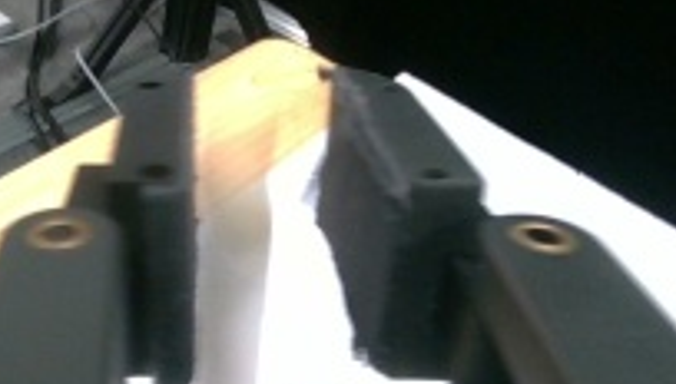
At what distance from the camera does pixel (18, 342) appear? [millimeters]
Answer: 58
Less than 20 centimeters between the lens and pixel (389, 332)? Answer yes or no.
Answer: yes
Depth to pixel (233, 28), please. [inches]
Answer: 59.4
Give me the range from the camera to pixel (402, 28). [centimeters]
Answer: 125.3
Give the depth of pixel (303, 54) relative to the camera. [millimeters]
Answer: 512
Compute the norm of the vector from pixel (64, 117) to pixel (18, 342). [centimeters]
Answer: 136.5
